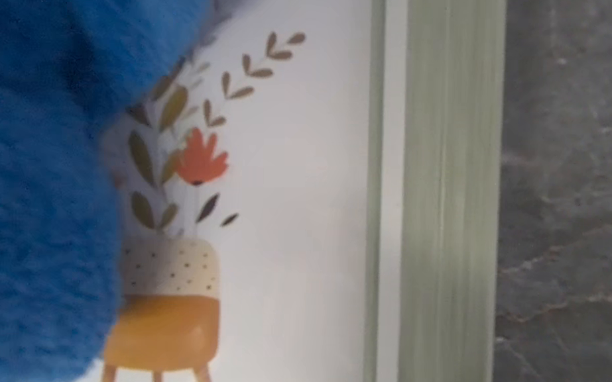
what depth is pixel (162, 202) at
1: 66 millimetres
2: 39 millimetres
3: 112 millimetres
3: 112 millimetres
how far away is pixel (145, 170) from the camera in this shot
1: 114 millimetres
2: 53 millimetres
1: 114 millimetres
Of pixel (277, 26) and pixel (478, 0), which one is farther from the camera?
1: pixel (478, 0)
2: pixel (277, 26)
2: pixel (277, 26)
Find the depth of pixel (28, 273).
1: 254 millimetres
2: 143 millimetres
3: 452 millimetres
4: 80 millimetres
4: 80 millimetres
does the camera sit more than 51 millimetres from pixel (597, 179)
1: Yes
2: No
1: Yes
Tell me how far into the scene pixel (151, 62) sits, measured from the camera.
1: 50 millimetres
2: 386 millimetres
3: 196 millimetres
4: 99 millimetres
4: 99 millimetres
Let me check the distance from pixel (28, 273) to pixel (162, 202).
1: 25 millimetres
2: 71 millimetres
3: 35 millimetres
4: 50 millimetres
3: 35 millimetres
